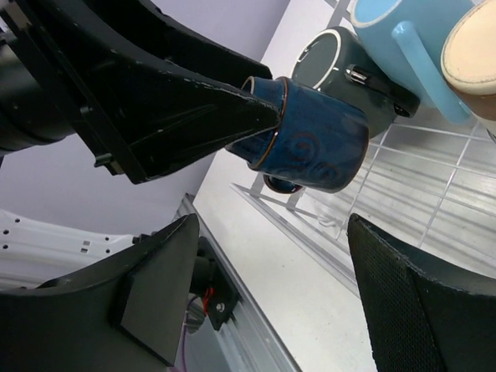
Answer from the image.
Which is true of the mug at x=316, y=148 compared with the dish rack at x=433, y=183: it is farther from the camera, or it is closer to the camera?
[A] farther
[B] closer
B
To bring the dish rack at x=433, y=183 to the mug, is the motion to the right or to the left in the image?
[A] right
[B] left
B
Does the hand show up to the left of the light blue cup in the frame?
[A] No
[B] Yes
B
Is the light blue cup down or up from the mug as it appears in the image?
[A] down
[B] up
B
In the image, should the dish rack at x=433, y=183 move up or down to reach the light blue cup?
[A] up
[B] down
A
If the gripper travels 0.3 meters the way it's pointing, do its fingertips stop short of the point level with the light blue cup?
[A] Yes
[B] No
B
